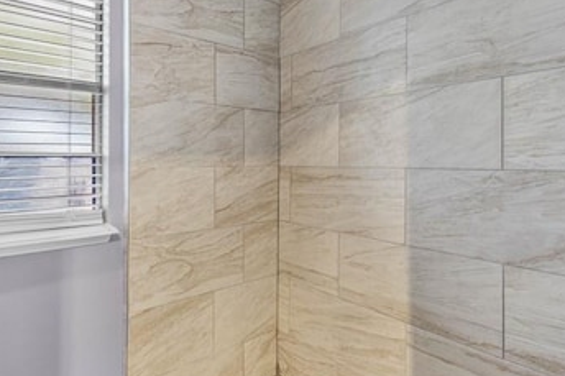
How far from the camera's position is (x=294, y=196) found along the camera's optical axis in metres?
1.95

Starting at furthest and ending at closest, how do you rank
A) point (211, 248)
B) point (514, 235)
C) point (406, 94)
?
point (211, 248), point (406, 94), point (514, 235)

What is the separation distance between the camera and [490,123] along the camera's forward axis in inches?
51.3

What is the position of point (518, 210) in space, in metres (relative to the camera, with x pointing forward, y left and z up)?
(1.26, -0.65, -0.06)

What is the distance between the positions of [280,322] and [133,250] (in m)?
0.86

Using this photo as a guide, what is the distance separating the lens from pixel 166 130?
5.24 ft

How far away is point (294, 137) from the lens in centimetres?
193

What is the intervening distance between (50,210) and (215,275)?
73cm

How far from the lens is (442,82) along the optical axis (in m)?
1.40

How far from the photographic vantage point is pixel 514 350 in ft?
4.19

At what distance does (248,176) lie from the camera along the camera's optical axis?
6.22 ft

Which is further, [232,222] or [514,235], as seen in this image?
[232,222]

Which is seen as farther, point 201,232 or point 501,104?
point 201,232

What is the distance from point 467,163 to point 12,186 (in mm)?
1481

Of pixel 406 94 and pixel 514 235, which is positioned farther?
pixel 406 94

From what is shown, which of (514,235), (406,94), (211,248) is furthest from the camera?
(211,248)

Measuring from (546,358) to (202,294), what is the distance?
117cm

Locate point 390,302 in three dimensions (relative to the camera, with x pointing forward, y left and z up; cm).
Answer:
(158, -37, -41)

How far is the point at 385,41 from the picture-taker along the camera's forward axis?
1555 mm

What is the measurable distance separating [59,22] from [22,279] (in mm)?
911

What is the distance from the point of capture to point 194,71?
1.67m

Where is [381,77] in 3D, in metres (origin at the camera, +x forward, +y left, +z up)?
(1.57, -0.35, 0.41)

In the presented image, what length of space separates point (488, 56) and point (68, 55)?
139 cm
